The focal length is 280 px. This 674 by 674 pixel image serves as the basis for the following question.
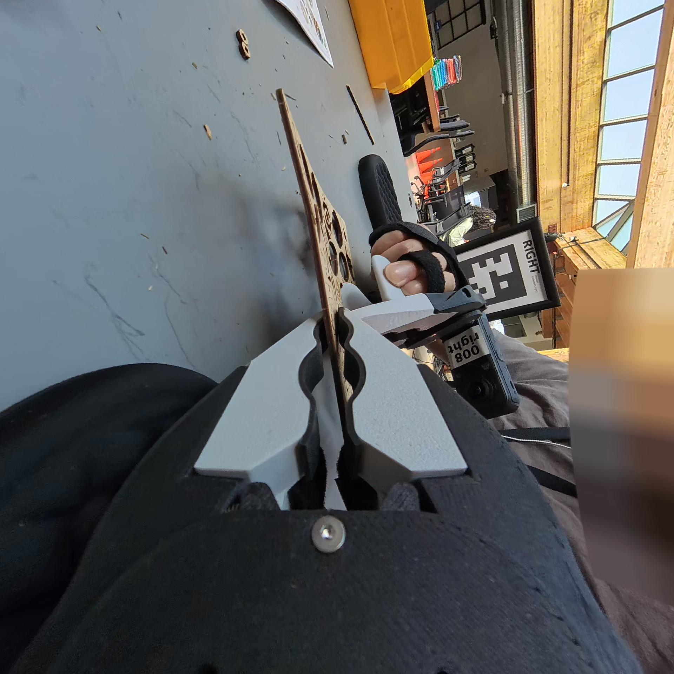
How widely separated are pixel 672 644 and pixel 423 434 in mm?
340

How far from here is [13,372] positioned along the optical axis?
2.71 inches

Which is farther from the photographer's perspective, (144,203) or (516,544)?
(144,203)

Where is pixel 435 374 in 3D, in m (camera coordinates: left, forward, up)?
(-0.032, 0.091, -0.012)

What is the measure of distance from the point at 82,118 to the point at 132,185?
0.02 metres

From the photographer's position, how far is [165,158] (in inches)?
4.52

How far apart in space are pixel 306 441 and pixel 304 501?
8.4 cm

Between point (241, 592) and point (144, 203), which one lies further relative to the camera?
point (144, 203)

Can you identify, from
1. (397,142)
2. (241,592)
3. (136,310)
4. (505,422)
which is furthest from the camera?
(397,142)

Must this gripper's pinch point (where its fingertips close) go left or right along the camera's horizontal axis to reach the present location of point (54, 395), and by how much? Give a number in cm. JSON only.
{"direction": "left", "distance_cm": 6.8}

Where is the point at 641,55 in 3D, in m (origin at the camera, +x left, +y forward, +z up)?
(-4.586, 4.263, 4.247)

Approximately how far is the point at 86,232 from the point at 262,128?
0.14 metres

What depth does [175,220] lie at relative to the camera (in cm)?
11.5

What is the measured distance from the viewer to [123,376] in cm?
7.9

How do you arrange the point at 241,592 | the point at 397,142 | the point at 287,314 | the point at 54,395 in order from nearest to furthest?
the point at 241,592 → the point at 54,395 → the point at 287,314 → the point at 397,142

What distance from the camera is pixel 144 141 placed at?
10.8 centimetres

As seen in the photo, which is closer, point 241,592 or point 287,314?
point 241,592

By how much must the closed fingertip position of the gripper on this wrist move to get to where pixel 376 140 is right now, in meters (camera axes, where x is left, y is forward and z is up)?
(-0.065, 0.309, 0.307)

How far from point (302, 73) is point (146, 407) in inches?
11.84

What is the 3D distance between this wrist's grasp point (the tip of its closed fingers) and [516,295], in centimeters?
84.2

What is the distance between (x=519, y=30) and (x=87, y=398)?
757.0 centimetres

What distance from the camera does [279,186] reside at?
187 mm

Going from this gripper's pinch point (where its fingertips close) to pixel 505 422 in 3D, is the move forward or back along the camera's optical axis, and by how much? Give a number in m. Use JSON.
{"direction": "forward", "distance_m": 0.222}

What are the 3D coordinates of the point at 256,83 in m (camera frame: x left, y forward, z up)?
(0.052, 0.180, 0.162)

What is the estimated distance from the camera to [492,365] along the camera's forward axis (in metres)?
0.24

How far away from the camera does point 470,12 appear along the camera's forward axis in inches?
188.11

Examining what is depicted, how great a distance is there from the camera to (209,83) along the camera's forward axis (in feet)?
0.47
